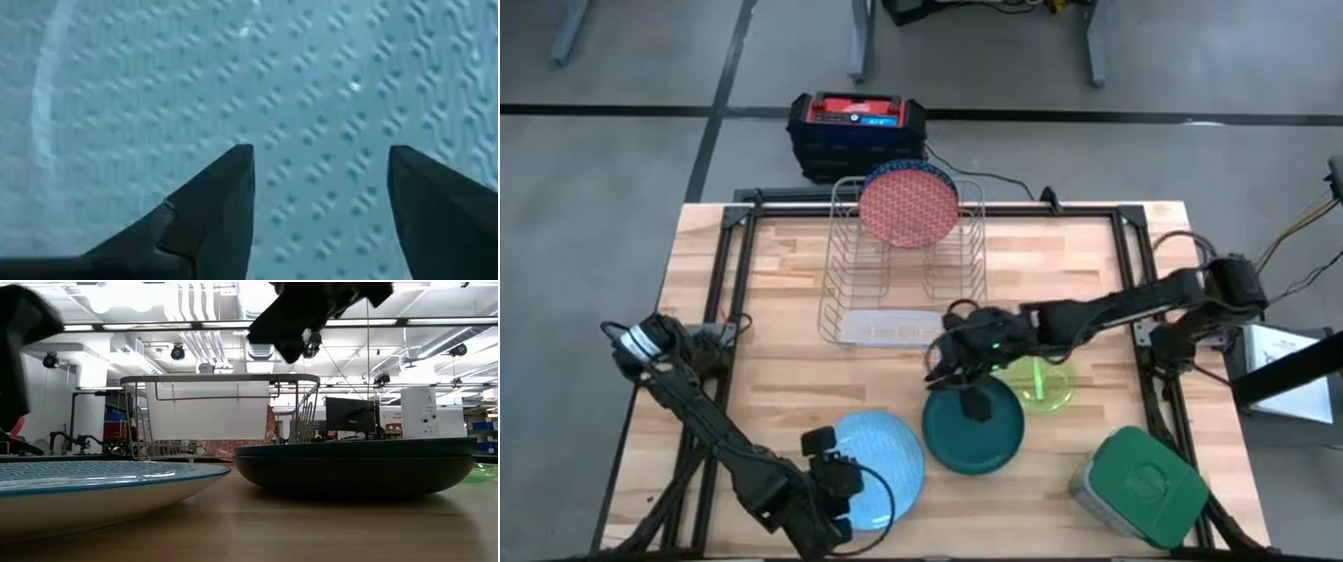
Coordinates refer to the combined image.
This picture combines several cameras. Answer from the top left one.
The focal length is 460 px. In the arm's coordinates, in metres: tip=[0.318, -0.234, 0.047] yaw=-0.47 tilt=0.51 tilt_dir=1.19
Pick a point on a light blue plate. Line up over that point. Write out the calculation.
Light blue plate: at (292, 37)
Spot straight below the gripper: (318, 162)
Gap right in the image ≈ -0.009 m
Gap up in the image ≈ 0.042 m
Image right, in the arm's axes = (cos(yaw), sin(yaw)) = (cos(-0.47), sin(-0.47)) = (0.892, -0.453)
Image up, in the arm's axes = (-sin(yaw), cos(yaw)) = (0.453, 0.892)
Move = gap right × image right + gap up × image up = -0.009 × (0.892, -0.453) + 0.042 × (0.453, 0.892) = (0.011, 0.042) m
Target = tip + move = (0.318, -0.234) + (0.011, 0.042) = (0.329, -0.192) m
Length of the move = √(0.011² + 0.042²) = 0.043 m
Lined up to begin with (within 0.02 m)? 0.043 ≥ 0.02, so no
